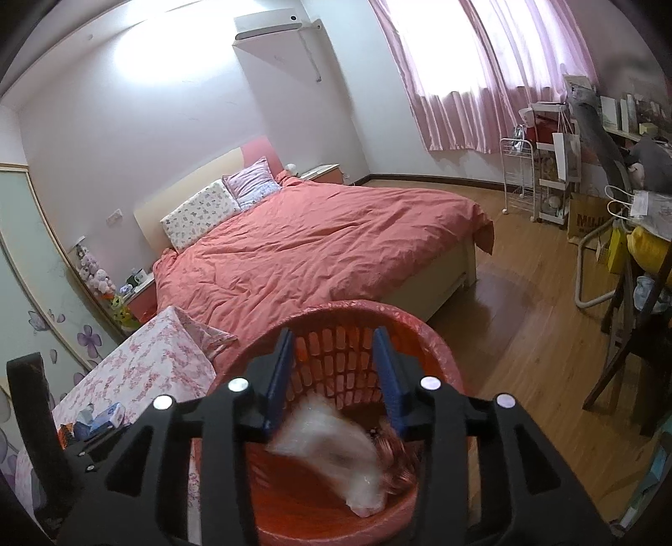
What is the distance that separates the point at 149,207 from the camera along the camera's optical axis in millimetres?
1817

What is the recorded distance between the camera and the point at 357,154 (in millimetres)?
2938

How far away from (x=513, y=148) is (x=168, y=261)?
2.656 m

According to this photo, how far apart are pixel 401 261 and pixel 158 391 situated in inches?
28.15

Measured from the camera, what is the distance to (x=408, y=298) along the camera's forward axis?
0.916 metres

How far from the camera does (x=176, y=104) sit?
5.505 ft

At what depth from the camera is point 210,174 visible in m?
2.040

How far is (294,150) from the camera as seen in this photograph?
250.0 centimetres

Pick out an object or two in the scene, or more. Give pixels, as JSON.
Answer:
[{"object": "silvery foil bag", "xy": [332, 454]}]

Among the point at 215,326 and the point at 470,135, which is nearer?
the point at 215,326

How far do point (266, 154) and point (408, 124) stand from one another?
1.452 m

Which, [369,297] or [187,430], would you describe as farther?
[369,297]

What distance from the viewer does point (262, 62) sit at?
1.957 meters

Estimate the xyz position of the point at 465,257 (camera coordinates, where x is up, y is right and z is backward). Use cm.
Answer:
(8.2, 61.0, -109.7)

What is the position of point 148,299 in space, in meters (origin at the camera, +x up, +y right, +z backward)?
(-0.208, -1.574, -1.769)

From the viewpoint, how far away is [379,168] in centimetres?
294.7

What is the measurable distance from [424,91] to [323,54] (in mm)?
1450

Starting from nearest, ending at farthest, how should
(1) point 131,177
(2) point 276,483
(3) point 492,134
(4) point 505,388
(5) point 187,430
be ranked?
(5) point 187,430
(2) point 276,483
(4) point 505,388
(3) point 492,134
(1) point 131,177
